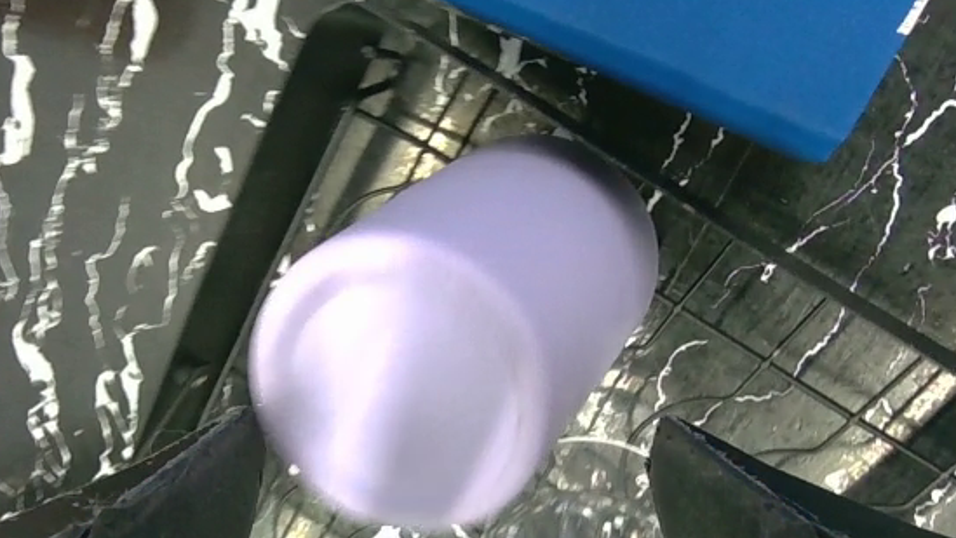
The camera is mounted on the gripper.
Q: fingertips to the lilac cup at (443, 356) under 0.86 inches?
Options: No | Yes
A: No
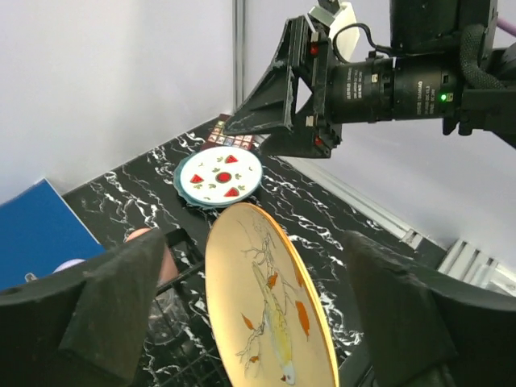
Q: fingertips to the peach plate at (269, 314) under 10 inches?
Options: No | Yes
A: Yes
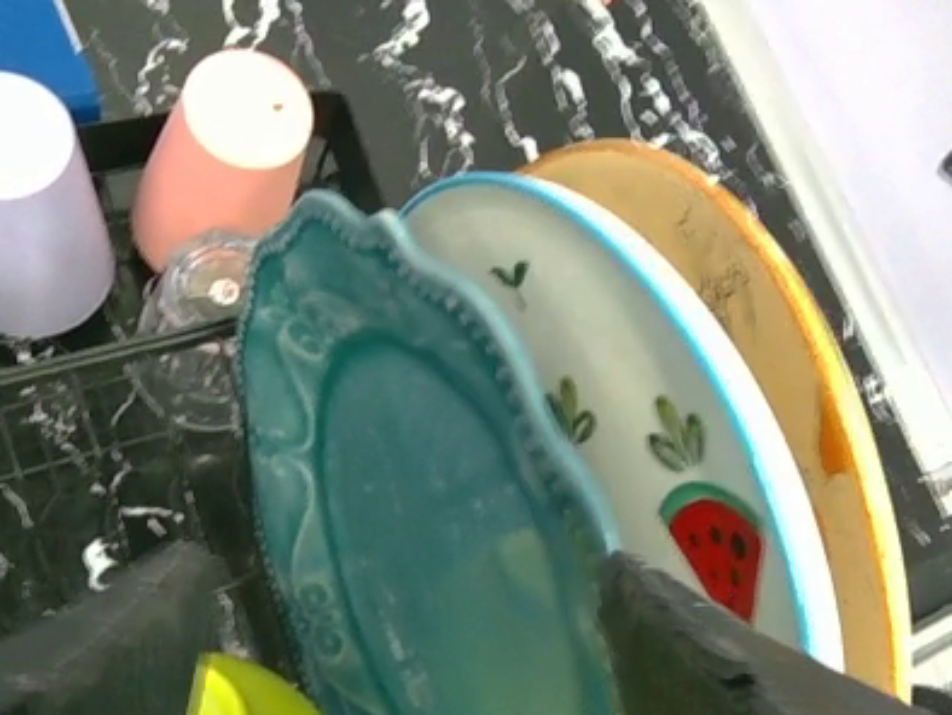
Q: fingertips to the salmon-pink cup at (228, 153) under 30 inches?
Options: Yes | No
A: Yes
